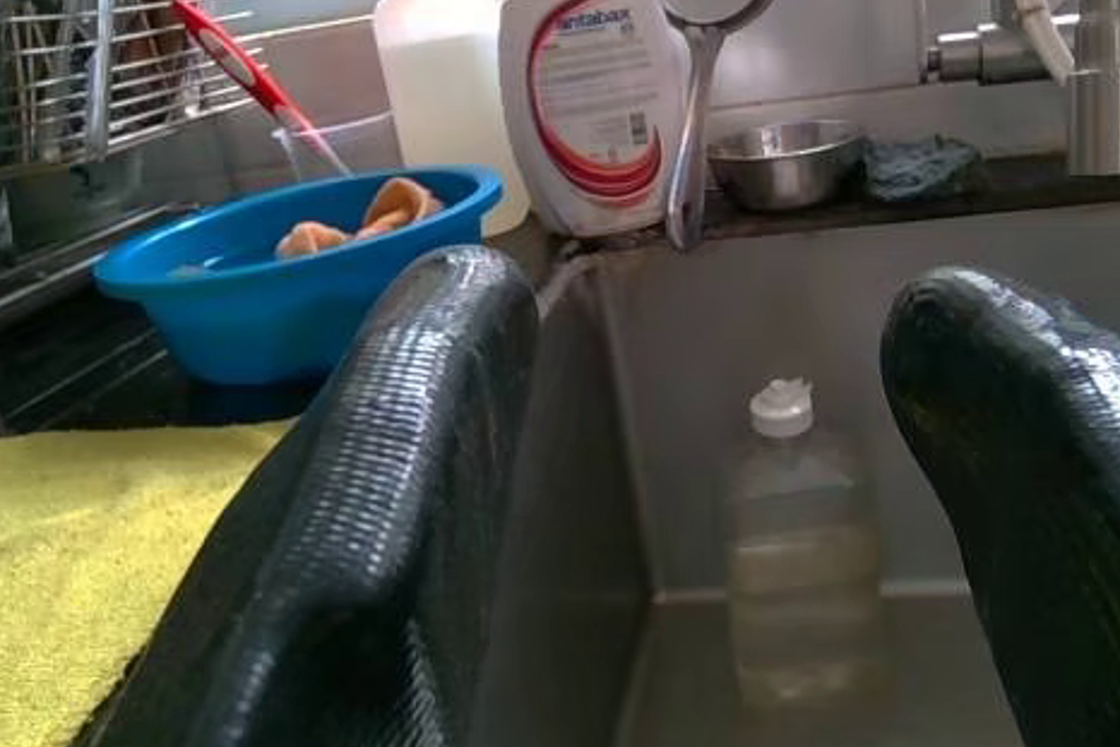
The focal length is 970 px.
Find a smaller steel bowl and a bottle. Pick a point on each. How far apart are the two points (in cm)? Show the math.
Smaller steel bowl: pixel (794, 166), depth: about 48.1 cm
Bottle: pixel (436, 22), depth: about 50.7 cm
Offset in the image plane: about 20.0 cm
Depth offset = 50.7 - 48.1 = 2.6 cm
Straight-line distance = sqrt(offset in the image plane^2 + depth offset^2) = sqrt(20.0^2 + 2.6^2) = 20.2 cm
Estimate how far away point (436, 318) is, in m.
0.08
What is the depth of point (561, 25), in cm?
47.8
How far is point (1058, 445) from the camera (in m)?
0.07
